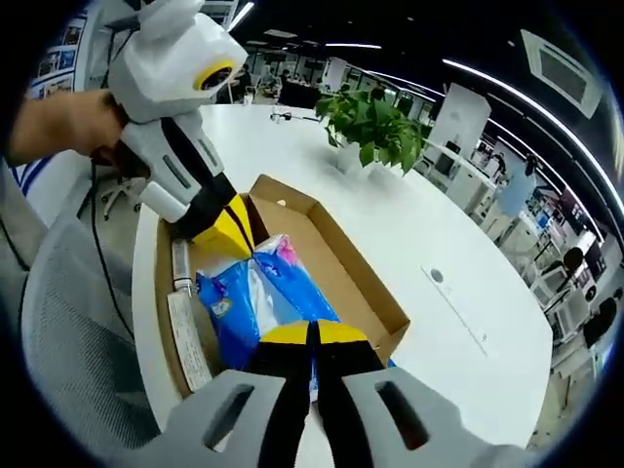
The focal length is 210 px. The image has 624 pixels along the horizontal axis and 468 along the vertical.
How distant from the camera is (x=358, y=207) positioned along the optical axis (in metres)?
0.550

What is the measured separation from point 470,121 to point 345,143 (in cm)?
543.7

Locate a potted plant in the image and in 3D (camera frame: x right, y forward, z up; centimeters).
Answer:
[375, 122], at (17.5, 50.1, 30.2)

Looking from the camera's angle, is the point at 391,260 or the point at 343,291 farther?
the point at 391,260

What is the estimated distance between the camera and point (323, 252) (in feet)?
1.165

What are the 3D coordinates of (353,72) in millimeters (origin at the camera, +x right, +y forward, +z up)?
(1263, 4982, 4960)

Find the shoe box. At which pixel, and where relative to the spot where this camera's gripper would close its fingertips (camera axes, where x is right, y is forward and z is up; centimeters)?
(336, 263), offset (3.0, 23.0, -0.4)

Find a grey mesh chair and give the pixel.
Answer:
(73,370)

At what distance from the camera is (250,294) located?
0.138m

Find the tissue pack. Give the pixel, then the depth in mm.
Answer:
[255, 302], 134 mm

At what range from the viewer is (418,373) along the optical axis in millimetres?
241

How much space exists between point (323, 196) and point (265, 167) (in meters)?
0.205

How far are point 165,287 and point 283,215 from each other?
223 mm

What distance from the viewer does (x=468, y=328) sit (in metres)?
0.323

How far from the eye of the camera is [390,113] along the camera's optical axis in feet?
1.585

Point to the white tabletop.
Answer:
(468, 292)

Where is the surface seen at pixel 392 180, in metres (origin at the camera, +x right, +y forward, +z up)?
(0.319, 0.771, 0.199)

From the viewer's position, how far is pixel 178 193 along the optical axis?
102 millimetres

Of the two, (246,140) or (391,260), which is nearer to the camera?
(391,260)

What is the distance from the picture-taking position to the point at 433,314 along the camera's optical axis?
0.338 m

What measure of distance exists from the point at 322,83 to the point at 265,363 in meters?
6.931
